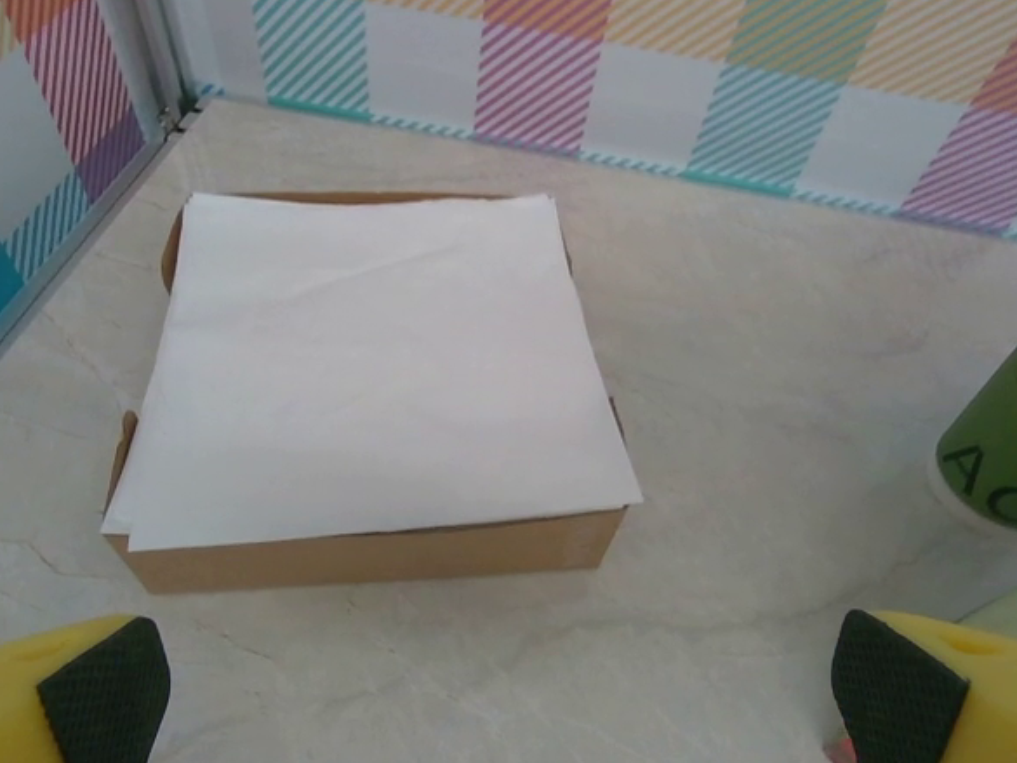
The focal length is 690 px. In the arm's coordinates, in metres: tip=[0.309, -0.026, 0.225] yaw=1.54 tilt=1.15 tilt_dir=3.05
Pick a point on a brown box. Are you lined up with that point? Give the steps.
Brown box: at (367, 557)
Going straight down, the gripper lands: below the image
Offset right in the image ≈ -0.032 m
Offset up in the image ≈ 0.096 m
Image right, in the arm's axes = (cos(yaw), sin(yaw)) = (cos(1.54), sin(1.54)) = (0.031, 1.000)
Image up, in the arm's axes = (-sin(yaw), cos(yaw)) = (-1.000, 0.031)
Move = offset right · image right + offset up · image up = -0.032 · (0.031, 1.000) + 0.096 · (-1.000, 0.031) = (-0.097, -0.029) m
New position = tip + move = (0.309, -0.026) + (-0.097, -0.029) = (0.212, -0.055) m
Distance to move = √((-0.097)² + (-0.029)²) = 0.101 m
Lined up (within 0.02 m)? 0.101 ≥ 0.02, so no
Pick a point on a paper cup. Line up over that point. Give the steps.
Paper cup: at (1000, 449)
Going straight down, the gripper lands: below the image
Offset right in the image ≈ 0.258 m
Offset up in the image ≈ 0.150 m
Image right, in the arm's axes = (cos(yaw), sin(yaw)) = (cos(1.54), sin(1.54)) = (0.031, 1.000)
Image up, in the arm's axes = (-sin(yaw), cos(yaw)) = (-1.000, 0.031)
Move = offset right · image right + offset up · image up = 0.258 · (0.031, 1.000) + 0.150 · (-1.000, 0.031) = (-0.142, 0.263) m
New position = tip + move = (0.309, -0.026) + (-0.142, 0.263) = (0.167, 0.237) m
Distance to move = √((-0.142)² + 0.263²) = 0.299 m
Lined up already (within 0.02 m)? 0.299 ≥ 0.02, so no
